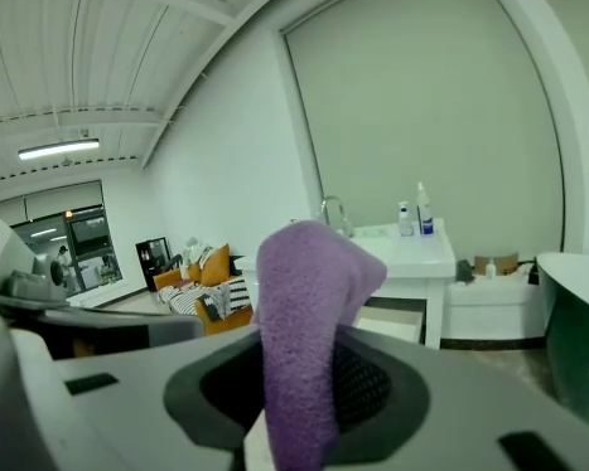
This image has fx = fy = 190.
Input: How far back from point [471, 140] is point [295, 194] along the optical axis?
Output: ~565 mm
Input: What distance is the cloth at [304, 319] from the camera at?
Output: ~83 mm
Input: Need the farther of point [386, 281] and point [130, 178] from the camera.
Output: Point [130, 178]
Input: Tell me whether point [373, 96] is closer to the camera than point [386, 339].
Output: No
